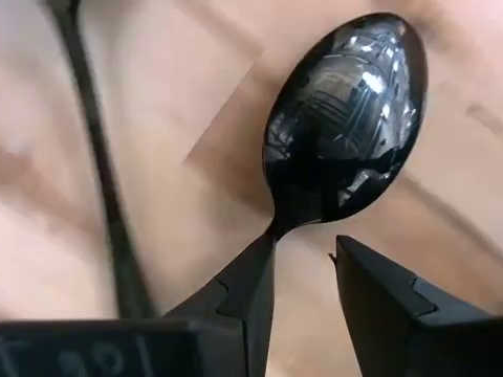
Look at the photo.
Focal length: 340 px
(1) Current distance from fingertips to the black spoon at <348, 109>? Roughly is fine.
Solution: approx. 2 in
